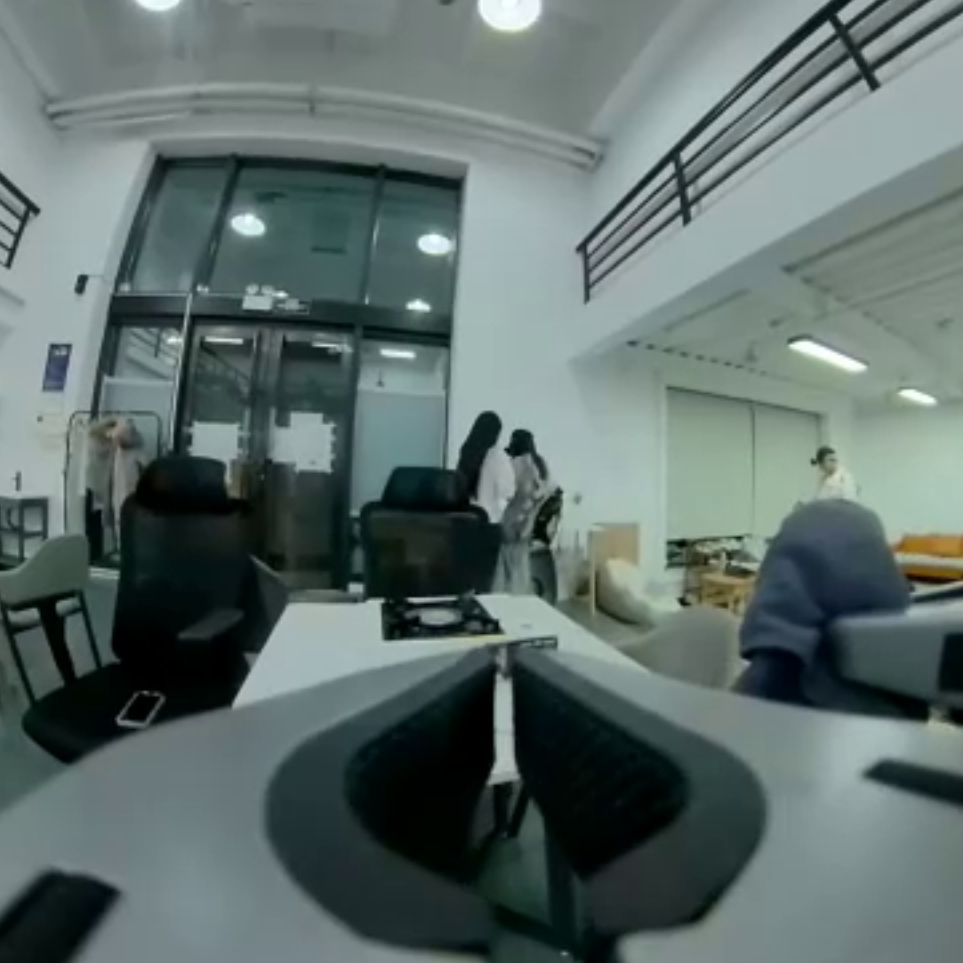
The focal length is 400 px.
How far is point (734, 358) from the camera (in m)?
4.397
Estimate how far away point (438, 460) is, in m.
3.856
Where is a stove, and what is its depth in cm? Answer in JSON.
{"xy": [441, 617], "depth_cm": 73.8}
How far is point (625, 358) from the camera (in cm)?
421.0
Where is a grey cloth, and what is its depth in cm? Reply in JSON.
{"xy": [825, 569], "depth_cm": 13.9}
